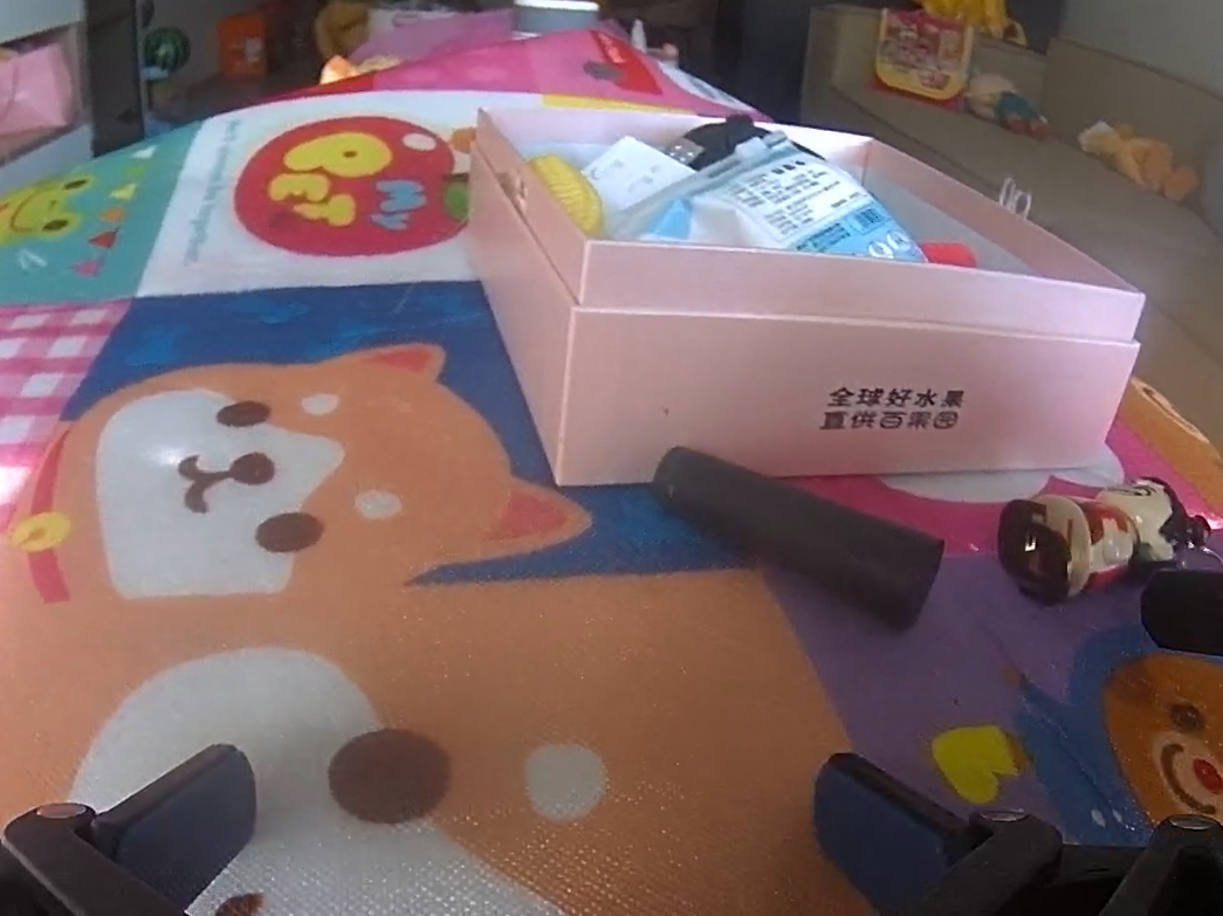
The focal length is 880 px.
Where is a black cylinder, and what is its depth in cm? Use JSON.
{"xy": [877, 564], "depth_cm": 18.8}
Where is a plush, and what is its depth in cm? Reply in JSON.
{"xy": [994, 95], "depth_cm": 153.2}
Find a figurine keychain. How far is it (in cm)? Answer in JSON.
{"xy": [1058, 543], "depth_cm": 19.4}
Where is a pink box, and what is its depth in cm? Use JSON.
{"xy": [785, 364], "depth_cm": 21.8}
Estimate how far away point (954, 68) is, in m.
1.625
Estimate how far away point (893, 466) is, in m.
0.247
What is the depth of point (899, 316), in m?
0.216
